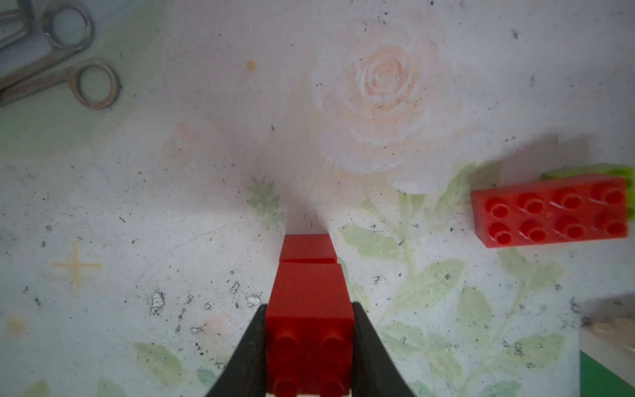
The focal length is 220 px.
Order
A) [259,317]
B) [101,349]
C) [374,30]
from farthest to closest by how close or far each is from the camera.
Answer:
[101,349] > [374,30] > [259,317]

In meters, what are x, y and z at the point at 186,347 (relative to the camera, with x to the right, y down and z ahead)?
(-0.093, 0.109, 0.167)

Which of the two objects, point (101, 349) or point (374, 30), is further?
point (101, 349)

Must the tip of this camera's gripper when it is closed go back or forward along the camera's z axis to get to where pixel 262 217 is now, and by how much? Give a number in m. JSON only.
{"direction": "forward", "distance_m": 0.061}

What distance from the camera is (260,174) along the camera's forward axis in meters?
0.153

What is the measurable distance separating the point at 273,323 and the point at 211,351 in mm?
130

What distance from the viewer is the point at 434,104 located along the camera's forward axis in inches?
5.89

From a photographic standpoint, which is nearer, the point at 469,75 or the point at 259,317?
the point at 259,317

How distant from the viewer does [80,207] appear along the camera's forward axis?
153mm

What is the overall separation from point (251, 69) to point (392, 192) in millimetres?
122

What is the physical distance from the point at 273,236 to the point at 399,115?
0.380 feet

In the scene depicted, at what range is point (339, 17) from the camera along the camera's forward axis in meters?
0.142

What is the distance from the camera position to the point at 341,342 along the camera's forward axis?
75 mm

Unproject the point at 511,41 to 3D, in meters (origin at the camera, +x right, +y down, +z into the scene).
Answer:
(0.132, -0.092, 0.146)

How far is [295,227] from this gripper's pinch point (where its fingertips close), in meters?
0.069

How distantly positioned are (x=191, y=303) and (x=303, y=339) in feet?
0.407

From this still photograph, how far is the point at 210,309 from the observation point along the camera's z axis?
0.537 ft

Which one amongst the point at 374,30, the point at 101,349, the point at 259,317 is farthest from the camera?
the point at 101,349

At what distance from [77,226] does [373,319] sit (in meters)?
0.220

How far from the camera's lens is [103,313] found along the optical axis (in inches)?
6.38

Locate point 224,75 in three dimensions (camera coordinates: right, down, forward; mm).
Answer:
(-56, -71, 145)

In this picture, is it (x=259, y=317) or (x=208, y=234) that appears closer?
(x=259, y=317)

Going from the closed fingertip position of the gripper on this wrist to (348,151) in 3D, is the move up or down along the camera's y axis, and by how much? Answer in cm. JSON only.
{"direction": "up", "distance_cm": 7.7}

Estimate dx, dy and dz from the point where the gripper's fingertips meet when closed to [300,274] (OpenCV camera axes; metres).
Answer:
(-0.005, -0.014, 0.009)

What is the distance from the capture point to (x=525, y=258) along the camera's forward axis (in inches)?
6.46

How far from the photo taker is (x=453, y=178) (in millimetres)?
156

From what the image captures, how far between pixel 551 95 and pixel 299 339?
0.696ft
